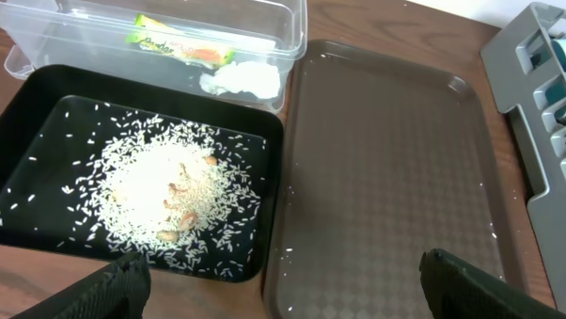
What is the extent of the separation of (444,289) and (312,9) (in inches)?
20.57

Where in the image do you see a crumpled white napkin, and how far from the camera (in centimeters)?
(242, 79), 36.9 centimeters

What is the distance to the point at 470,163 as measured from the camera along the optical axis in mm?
431

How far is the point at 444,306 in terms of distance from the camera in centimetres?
8.4

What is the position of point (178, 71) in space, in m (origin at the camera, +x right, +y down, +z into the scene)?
(-0.123, -0.104, 0.358)

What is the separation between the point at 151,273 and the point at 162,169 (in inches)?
4.19

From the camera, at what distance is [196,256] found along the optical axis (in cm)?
30.2

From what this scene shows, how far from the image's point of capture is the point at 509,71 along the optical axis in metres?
0.491

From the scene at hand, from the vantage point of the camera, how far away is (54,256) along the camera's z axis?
279 mm

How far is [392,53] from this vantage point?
50.8cm

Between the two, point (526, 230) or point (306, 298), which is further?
point (526, 230)

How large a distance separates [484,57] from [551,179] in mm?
263

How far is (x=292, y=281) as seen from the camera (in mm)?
310

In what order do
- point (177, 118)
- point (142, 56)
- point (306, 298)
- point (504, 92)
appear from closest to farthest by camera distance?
point (306, 298), point (142, 56), point (177, 118), point (504, 92)

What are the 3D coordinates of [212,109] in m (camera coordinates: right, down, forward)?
(-0.081, -0.058, 0.355)

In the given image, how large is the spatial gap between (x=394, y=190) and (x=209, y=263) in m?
0.237

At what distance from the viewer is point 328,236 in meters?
0.339

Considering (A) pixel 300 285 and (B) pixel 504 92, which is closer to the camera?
(A) pixel 300 285
